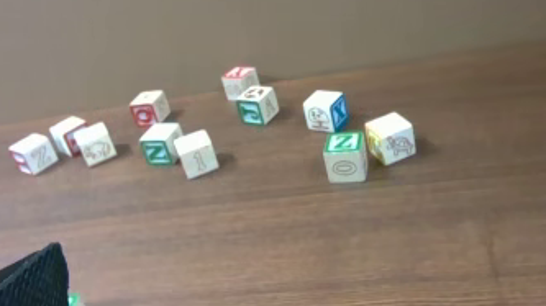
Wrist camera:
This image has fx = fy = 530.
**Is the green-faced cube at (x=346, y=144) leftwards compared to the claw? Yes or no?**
No

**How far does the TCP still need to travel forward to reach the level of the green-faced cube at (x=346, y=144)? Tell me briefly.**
Something like 30.3 cm.

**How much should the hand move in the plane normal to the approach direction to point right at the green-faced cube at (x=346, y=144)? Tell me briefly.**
It's 1.6 cm right and 15.3 cm down.

